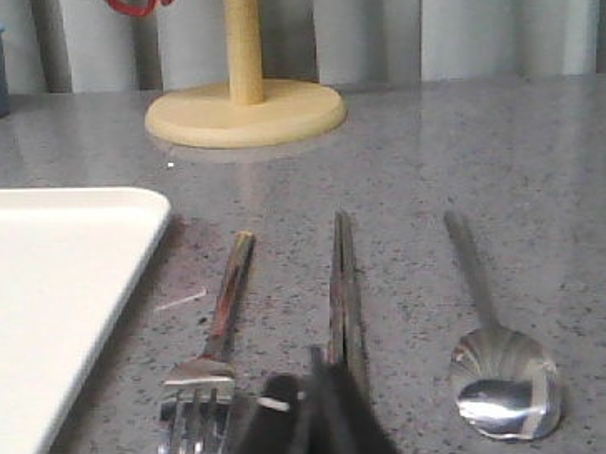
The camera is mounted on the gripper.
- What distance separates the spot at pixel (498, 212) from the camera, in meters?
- 0.430 m.
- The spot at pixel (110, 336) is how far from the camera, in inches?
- 13.0 in.
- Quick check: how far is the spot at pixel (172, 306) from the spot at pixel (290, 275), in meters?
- 0.056 m.
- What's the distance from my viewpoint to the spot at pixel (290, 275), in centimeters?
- 37.2 cm.
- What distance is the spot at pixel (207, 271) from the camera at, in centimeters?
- 38.0 cm.
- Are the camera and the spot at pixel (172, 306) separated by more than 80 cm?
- No.
